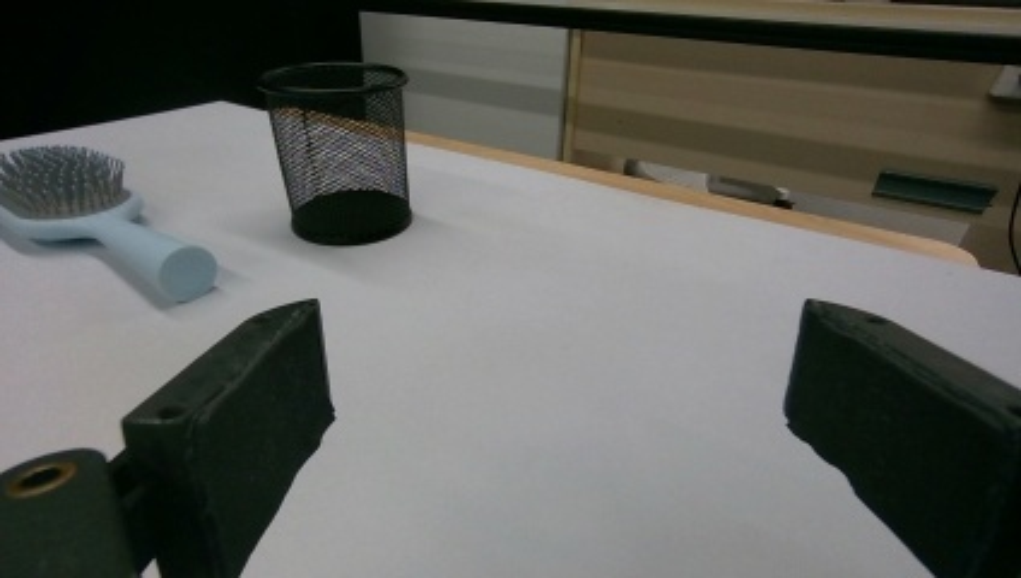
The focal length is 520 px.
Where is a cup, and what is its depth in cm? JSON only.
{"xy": [335, 102], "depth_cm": 29.4}
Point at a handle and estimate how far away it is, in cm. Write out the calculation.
Pixel: (174, 266)
Opposite edges: (140, 274), (160, 233)
Span in the image = sqrt((160 - 140)^2 + (274 - 233)^2) = 46 px
Real span ≈ 2.4 cm
Distance = focal length * real span / span in the image = 520 * 2.4 / 46 = 27.1 cm
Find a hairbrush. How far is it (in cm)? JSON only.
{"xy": [66, 198], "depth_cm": 32.7}
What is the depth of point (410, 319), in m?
0.274
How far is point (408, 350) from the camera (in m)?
0.251
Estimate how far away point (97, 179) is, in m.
0.343
